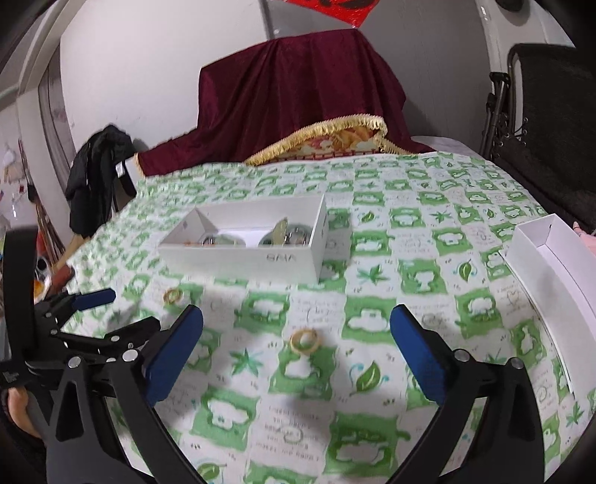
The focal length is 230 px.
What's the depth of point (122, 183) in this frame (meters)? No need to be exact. The depth is 0.90 meters.
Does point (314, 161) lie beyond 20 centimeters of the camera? Yes.
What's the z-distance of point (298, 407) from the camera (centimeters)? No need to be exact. Somewhere near 12 centimeters.
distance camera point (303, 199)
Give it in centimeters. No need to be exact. It's about 26 centimeters away.
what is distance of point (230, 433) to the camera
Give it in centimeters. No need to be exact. Point (230, 433) sits about 11 centimeters away.
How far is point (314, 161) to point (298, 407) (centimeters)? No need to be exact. Somewhere around 47 centimeters.
